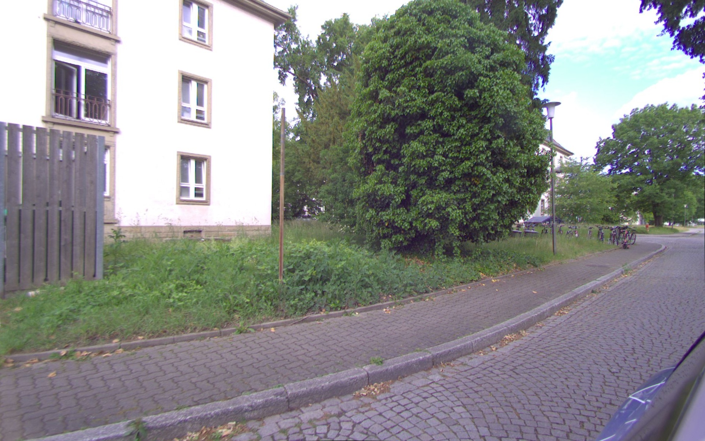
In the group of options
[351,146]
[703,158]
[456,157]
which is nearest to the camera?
[456,157]

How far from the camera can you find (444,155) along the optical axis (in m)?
8.67

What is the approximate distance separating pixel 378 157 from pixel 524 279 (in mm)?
4544

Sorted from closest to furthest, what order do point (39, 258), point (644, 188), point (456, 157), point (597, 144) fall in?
point (39, 258) → point (456, 157) → point (644, 188) → point (597, 144)

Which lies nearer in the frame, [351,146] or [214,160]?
[351,146]

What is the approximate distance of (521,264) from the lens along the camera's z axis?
1024 centimetres

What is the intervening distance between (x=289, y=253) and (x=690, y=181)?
67883mm

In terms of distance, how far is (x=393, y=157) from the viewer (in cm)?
939

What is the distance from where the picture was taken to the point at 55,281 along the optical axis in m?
5.69

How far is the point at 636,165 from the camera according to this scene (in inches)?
1977

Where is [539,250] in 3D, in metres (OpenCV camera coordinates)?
(6.90, 1.18, 13.10)

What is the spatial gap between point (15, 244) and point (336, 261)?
4911 millimetres

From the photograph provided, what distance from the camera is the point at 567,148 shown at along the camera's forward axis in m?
55.8

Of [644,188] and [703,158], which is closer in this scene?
[703,158]

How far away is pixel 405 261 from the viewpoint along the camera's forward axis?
9.12 m

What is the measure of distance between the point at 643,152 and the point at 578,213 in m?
14.8

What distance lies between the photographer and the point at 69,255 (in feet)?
19.4

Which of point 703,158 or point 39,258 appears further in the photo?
point 703,158

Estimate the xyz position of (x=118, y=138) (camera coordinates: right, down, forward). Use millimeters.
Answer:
(-9172, -2985, 14598)

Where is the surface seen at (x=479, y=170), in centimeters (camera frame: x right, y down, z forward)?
(304, -102, 842)

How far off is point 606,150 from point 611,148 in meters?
1.90

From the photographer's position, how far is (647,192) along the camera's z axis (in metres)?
48.8

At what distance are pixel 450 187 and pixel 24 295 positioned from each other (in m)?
8.13
